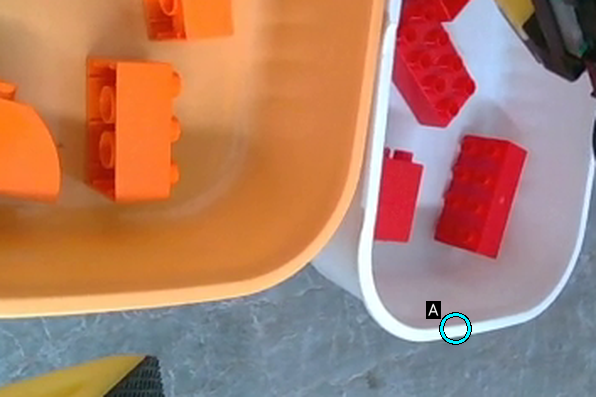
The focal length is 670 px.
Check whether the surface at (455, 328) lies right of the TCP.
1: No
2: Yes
2
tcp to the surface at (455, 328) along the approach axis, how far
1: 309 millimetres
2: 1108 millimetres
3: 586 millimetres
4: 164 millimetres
4
